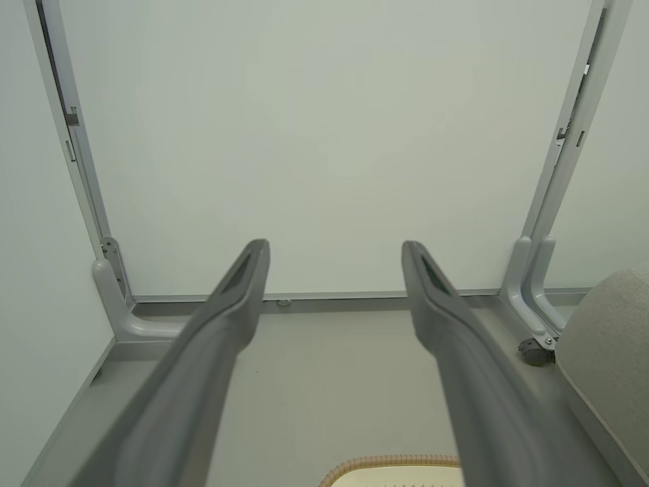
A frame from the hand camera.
Along the viewing direction, how far away is the point at (66, 365)?
A) 992mm
B) 1902mm
C) 517mm
C) 517mm
distance from camera to the point at (363, 67)?
A) 275mm
B) 595mm
C) 59mm
D) 127mm
B) 595mm
Based on this photo, what's the distance between the point at (204, 105) and the point at (506, 220)?
A) 704mm
B) 340mm
A) 704mm
